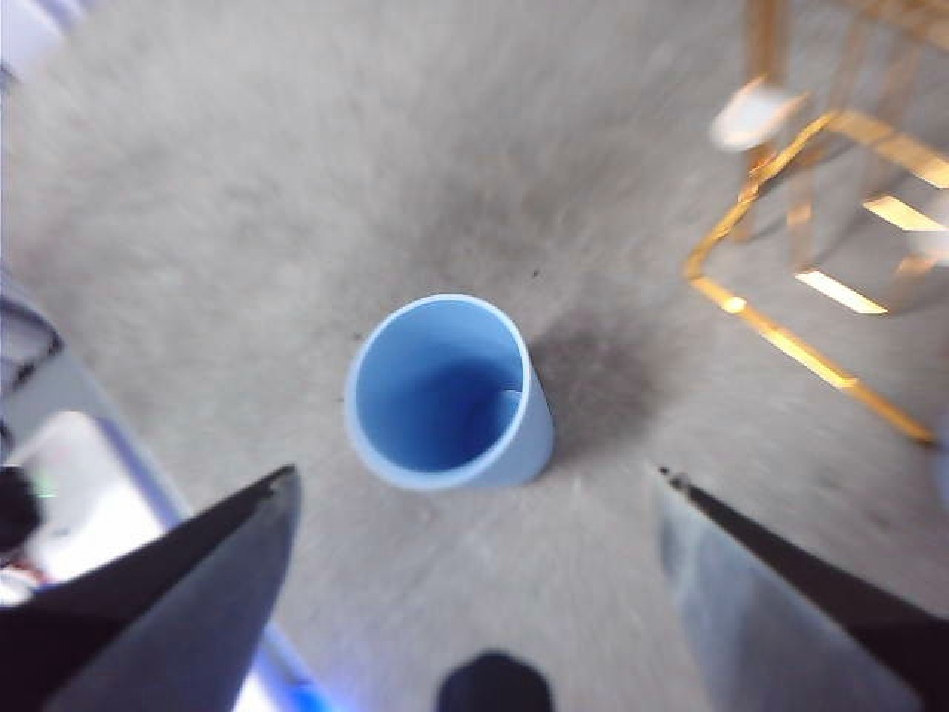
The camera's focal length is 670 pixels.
| remaining stroke from the jaw tips to the blue cup at (447, 404) | 21.5 centimetres. |
| lateral correction for the blue cup at (447, 404) | Left. |
